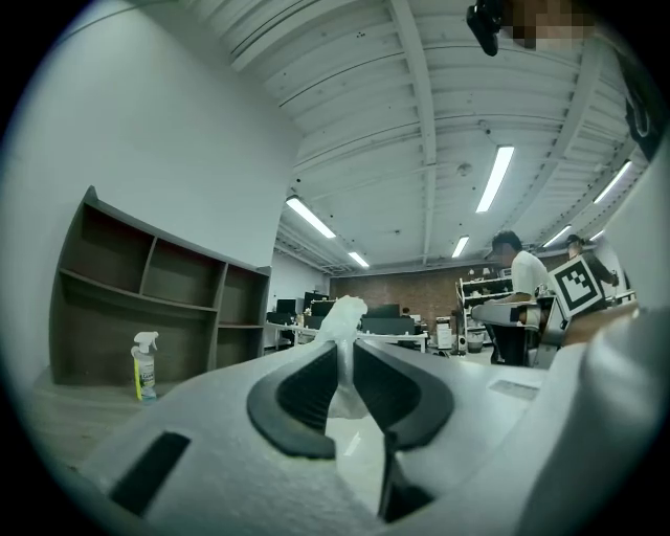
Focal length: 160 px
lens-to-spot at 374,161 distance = 1.8 m
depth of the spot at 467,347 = 3.3 m
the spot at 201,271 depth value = 0.6 m
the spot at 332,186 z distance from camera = 2.3 m
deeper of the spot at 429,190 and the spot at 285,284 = the spot at 285,284
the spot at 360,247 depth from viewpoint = 4.3 m
